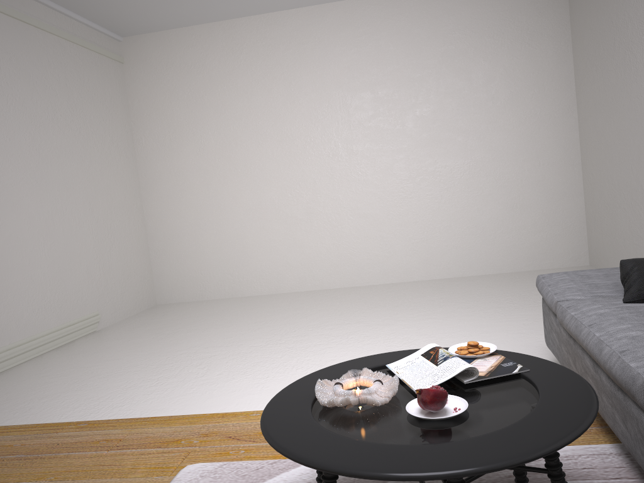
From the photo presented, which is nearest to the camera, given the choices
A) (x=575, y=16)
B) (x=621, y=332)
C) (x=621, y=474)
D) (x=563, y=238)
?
(x=621, y=474)

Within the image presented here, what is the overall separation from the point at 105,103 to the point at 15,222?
206cm

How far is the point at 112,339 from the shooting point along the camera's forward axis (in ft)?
16.7

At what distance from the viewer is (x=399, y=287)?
19.9 feet

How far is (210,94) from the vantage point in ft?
21.3

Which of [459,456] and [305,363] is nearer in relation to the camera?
[459,456]

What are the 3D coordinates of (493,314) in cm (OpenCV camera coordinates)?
(117, 57, 437)

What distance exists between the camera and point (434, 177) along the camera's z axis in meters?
6.24

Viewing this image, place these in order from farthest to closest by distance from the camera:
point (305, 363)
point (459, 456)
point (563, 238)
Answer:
point (563, 238) > point (305, 363) > point (459, 456)

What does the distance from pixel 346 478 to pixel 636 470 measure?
3.27 feet

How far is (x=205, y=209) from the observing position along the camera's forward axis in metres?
6.65

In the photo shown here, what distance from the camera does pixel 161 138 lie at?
6639mm

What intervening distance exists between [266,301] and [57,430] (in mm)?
3330

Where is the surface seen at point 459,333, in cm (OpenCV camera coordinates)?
(81, 65, 393)

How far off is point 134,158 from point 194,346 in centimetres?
316

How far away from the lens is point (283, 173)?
6.48 meters

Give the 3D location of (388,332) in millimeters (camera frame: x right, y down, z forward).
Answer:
(332, 680, 4198)

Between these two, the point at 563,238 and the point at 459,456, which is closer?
the point at 459,456

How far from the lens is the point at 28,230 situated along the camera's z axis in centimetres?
476

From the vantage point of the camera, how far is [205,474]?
2205 millimetres

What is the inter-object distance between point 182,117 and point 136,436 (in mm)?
4652

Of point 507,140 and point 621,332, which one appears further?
point 507,140

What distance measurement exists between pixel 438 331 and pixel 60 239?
356cm
